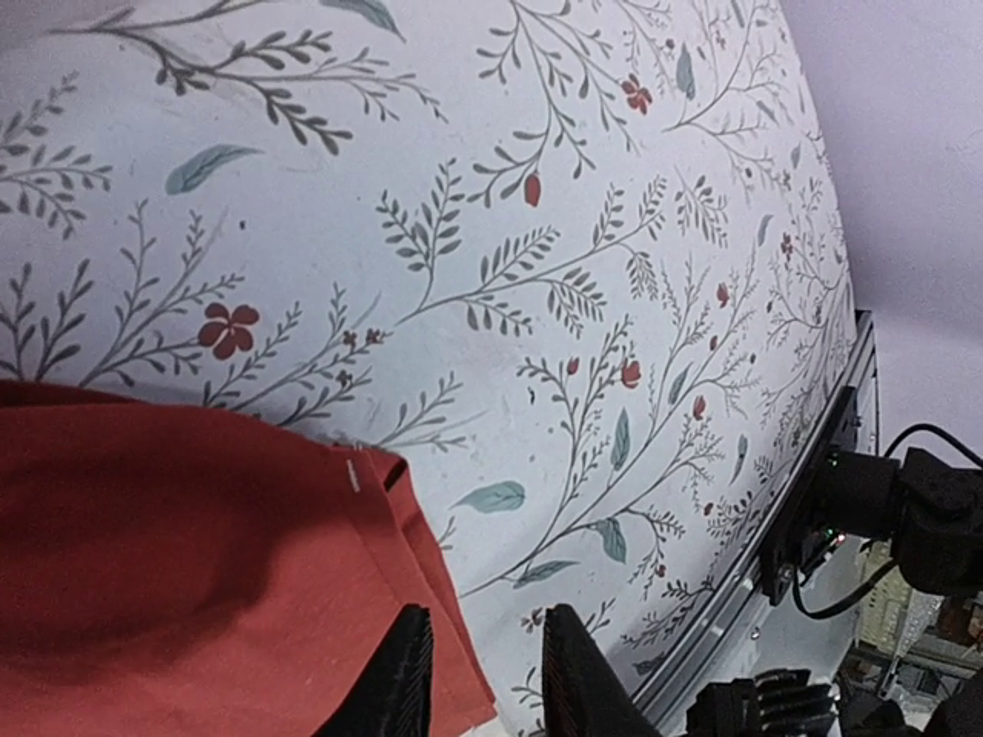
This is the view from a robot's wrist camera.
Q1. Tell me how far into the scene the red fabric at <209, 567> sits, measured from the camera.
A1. 10.3 cm

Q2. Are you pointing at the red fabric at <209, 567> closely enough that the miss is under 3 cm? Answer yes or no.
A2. no

